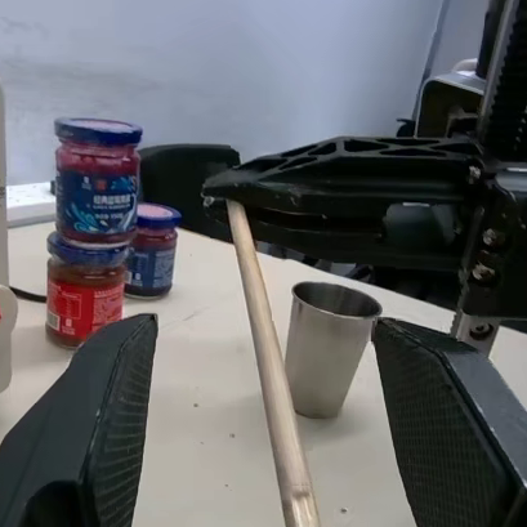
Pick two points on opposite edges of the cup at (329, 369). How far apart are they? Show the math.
Real size ≈ 9.7 cm
Opposite edges: (324, 418), (338, 284)
Size in the image = √((338 − 324)² + (418 − 284)²) = 135 px
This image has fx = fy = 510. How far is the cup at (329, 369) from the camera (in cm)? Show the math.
Depth = focal length × real size / size in the image = 510 × 9.7 / 135 = 36.6 cm
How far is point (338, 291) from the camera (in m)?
0.38
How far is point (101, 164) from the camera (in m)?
0.34
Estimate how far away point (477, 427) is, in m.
0.07
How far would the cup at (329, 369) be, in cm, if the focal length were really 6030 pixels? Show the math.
Depth = focal length × real size / size in the image = 6030 × 9.7 / 135 = 433.3 cm
